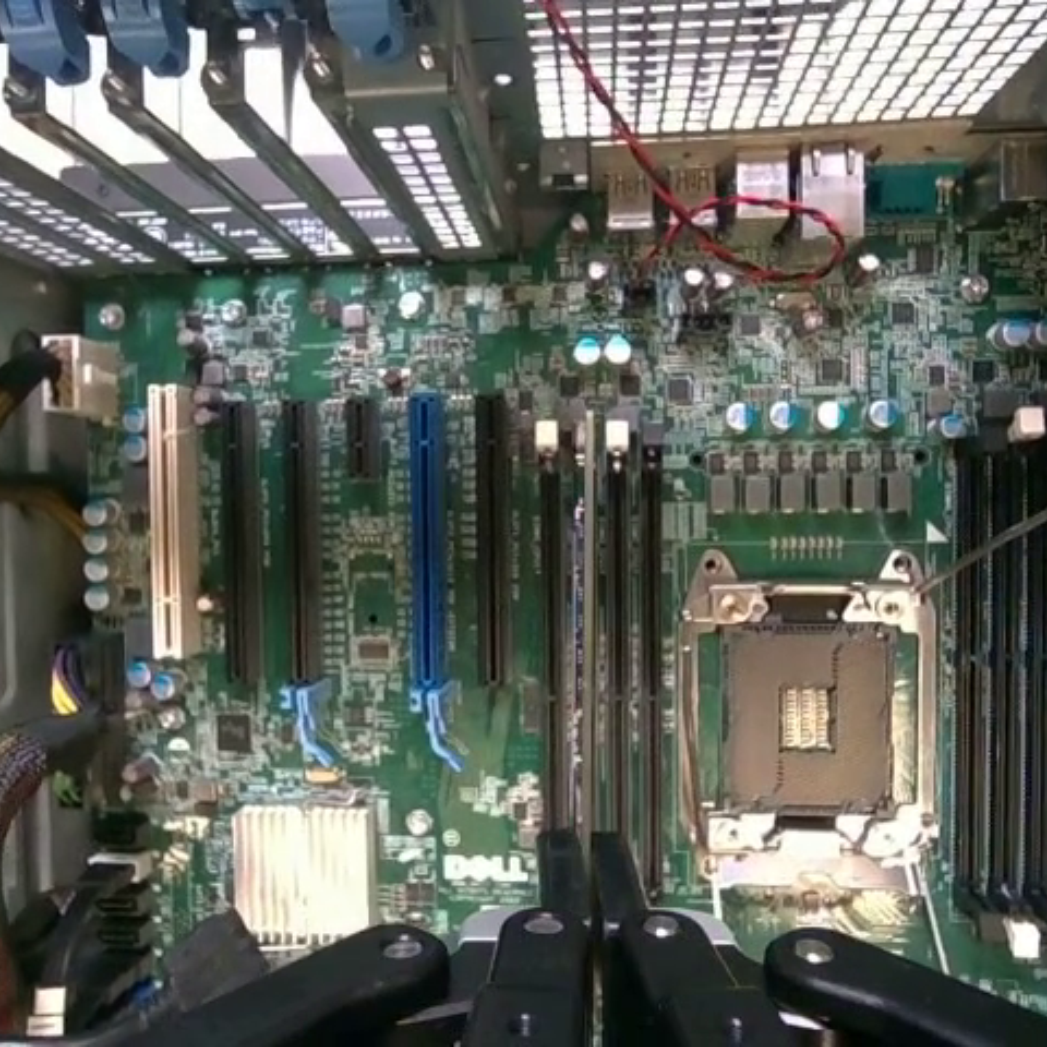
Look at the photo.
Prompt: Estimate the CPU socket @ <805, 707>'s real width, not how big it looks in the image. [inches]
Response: That'd be about 3.1 inches.

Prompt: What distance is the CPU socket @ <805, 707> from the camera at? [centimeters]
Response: Roughly 26.3 centimeters from the viewpoint.

